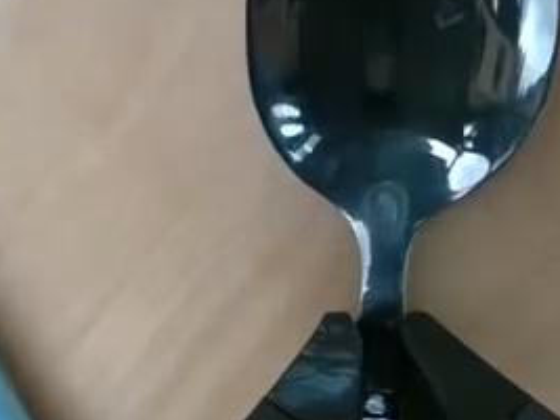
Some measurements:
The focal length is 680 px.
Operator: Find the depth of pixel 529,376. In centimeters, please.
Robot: 10.7 cm
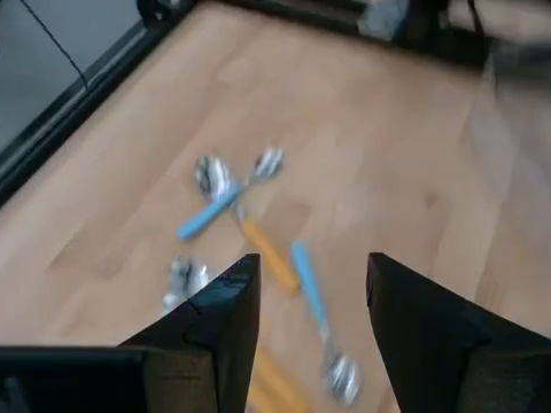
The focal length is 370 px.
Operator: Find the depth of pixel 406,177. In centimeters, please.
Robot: 43.7 cm
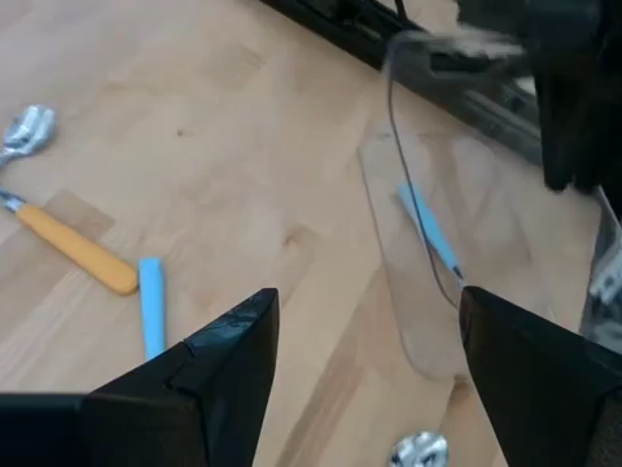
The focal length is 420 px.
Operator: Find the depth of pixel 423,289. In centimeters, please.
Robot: 34.4 cm
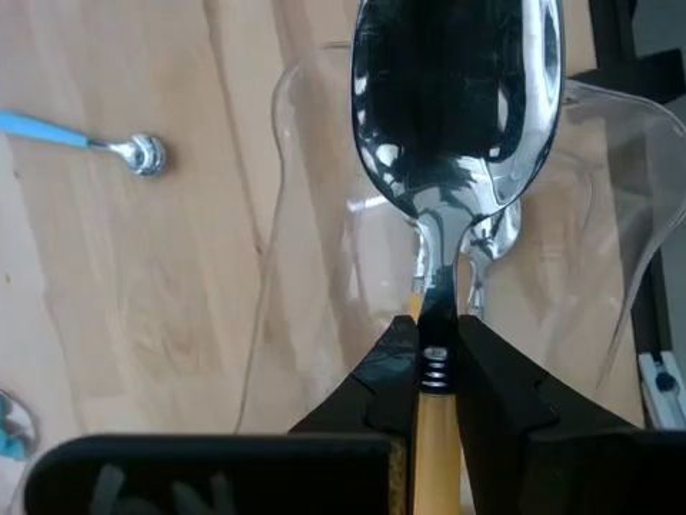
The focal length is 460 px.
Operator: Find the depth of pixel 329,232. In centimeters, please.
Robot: 31.4 cm
